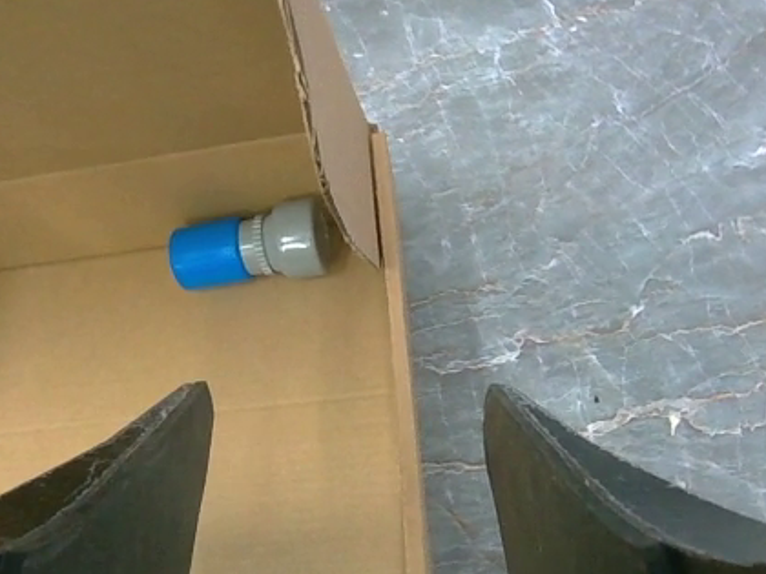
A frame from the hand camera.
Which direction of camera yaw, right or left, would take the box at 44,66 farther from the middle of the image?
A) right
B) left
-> A)
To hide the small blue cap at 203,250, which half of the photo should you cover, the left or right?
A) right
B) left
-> B)
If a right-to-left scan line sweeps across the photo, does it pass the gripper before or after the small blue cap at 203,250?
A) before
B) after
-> A)
